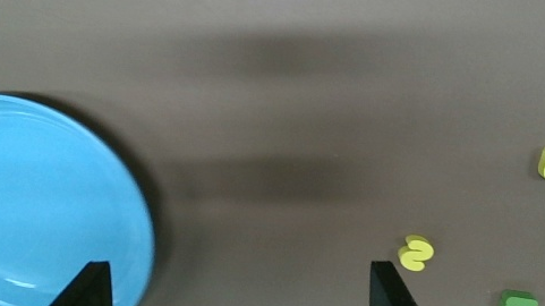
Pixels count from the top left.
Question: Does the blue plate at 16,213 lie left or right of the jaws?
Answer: Left!

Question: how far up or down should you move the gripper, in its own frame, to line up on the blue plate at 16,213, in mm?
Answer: Go 29 millimetres down.

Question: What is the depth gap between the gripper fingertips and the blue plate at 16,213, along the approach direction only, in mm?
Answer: The blue plate at 16,213 is 147 millimetres ahead.

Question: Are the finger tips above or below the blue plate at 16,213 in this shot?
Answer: The finger tips appear below the blue plate at 16,213 in the shot.

